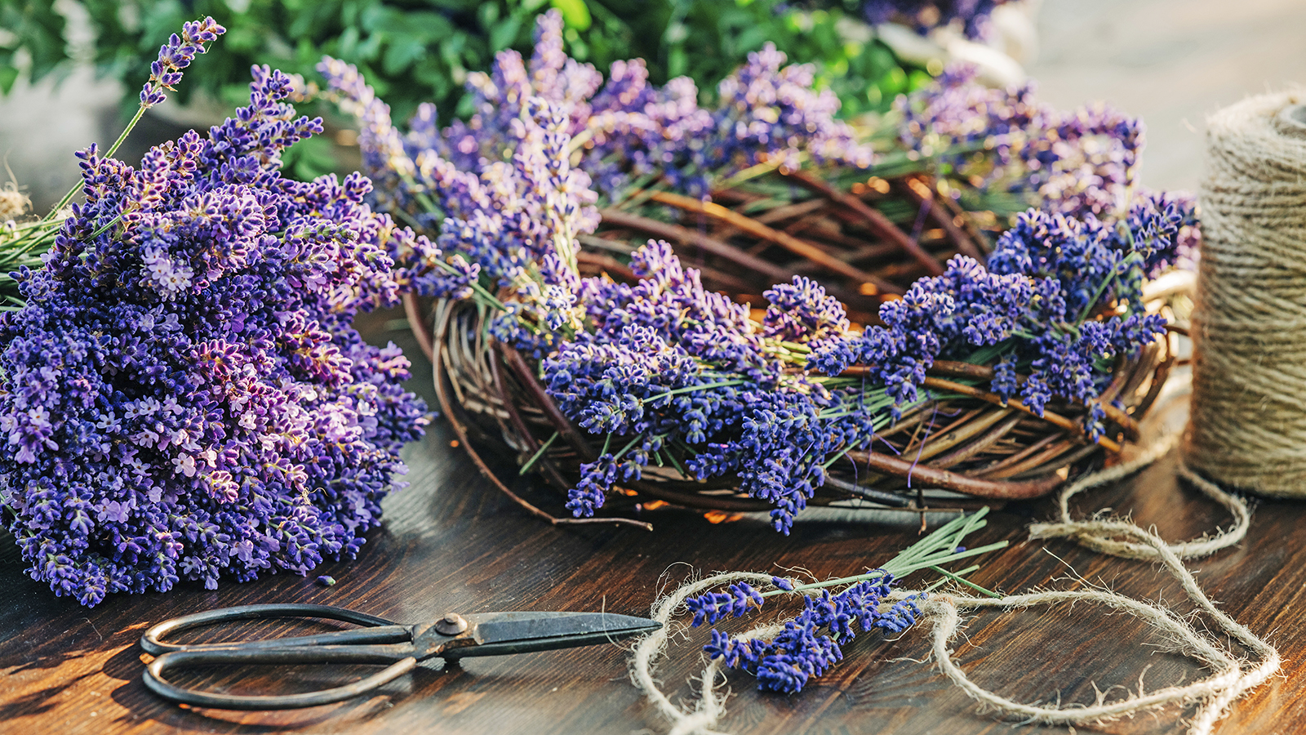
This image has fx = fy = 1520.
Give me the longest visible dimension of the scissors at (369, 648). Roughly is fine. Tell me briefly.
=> close to 16 cm
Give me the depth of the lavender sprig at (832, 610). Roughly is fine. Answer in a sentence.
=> I'd estimate 48 cm.
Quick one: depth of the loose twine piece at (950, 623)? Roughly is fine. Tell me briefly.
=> 49 cm.
